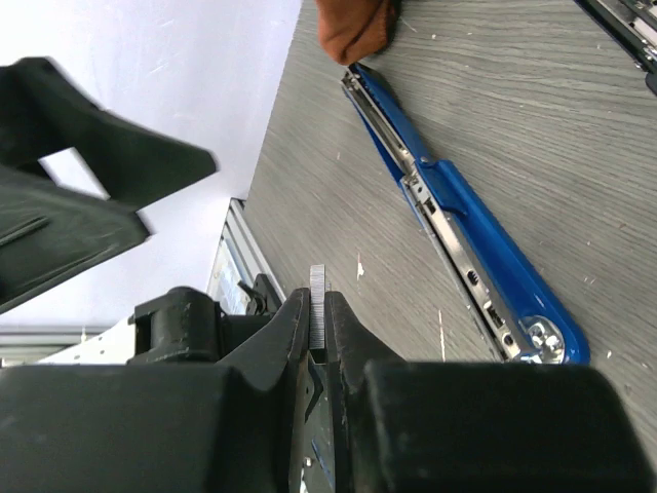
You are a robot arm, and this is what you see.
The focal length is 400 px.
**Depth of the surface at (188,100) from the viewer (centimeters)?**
About 57.7 cm.

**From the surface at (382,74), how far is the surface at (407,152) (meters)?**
It's about 0.114 m.

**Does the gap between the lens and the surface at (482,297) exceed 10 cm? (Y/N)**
Y

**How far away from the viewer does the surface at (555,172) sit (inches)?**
Close to 8.1 in.

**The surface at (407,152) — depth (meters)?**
About 0.272 m.

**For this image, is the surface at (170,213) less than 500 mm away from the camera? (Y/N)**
N

